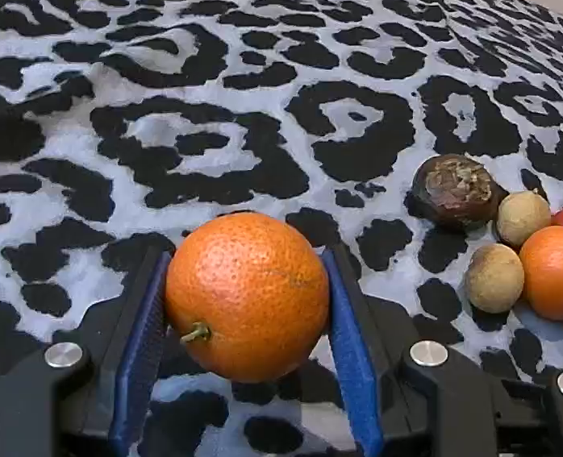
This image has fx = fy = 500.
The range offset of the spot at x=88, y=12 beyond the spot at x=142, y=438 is 13.3 cm.
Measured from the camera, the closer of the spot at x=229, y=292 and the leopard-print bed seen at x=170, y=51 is the spot at x=229, y=292.
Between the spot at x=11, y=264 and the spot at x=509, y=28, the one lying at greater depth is the spot at x=509, y=28.
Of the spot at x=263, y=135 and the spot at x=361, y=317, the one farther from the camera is the spot at x=263, y=135.
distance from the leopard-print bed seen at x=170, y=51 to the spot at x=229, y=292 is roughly 19.4 cm
